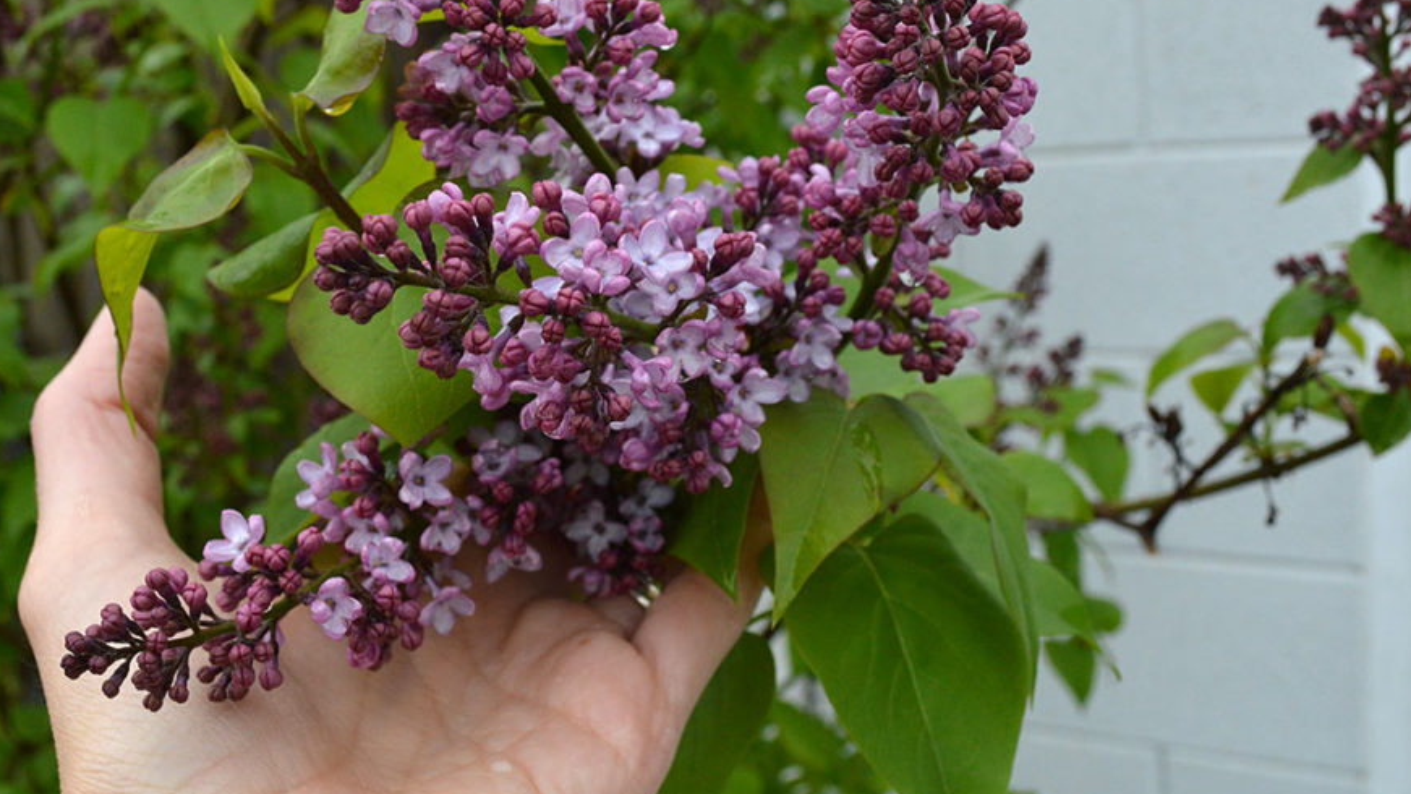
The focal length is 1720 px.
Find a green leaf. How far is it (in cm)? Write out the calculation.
Position in the image: (995, 504)
Edge pixels: (929, 394), (1031, 678)
Span in the image = √((1031 − 929)² + (678 − 394)²) = 302 px
Real span ≈ 4.7 cm
Depth = focal length × real span / span in the image = 1720 × 4.7 / 302 = 26.8 cm
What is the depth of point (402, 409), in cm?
25.3
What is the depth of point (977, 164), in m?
0.246
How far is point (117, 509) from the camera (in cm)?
31.5
